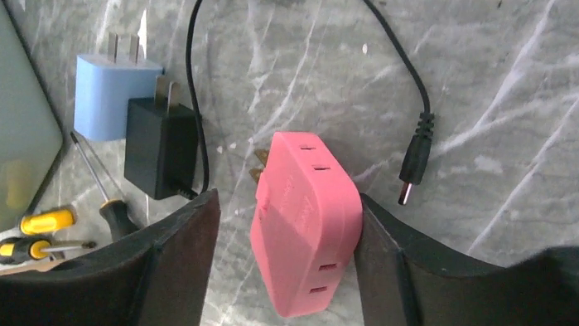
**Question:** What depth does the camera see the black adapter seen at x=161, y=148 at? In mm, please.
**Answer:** Approximately 187 millimetres

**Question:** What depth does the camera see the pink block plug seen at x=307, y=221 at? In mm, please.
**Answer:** Approximately 123 millimetres

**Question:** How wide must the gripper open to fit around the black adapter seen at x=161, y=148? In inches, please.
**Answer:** Approximately 1.5 inches

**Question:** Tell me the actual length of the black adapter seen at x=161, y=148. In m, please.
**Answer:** Approximately 0.067 metres

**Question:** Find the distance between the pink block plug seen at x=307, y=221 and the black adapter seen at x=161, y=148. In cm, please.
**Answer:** Approximately 10.2 centimetres

